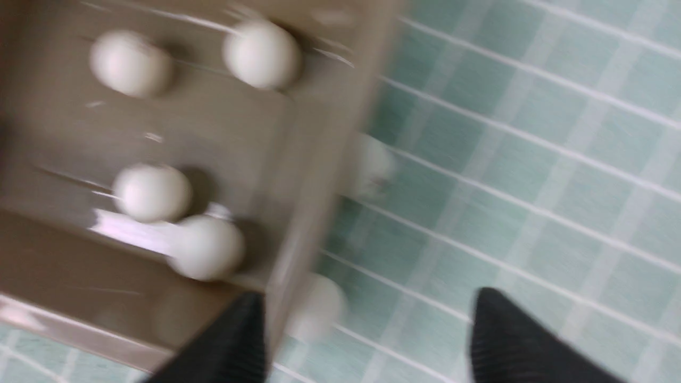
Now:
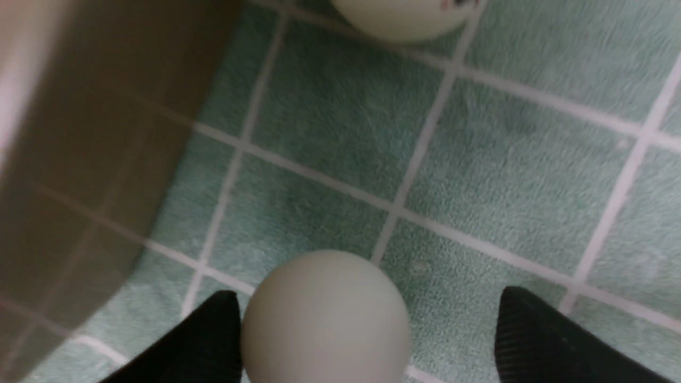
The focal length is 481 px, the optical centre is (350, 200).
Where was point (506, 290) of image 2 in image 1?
on the gripper
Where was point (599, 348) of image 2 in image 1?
on the gripper
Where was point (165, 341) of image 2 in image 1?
on the gripper
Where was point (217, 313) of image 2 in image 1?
on the gripper
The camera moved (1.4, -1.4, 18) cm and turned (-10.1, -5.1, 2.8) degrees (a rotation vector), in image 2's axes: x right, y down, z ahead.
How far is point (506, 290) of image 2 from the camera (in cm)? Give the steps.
Same point in image 1: it moves with the camera, so can't triangulate
Depth: about 11.2 cm
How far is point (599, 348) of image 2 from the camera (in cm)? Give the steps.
Same point in image 1: it moves with the camera, so can't triangulate
Depth: about 8.5 cm
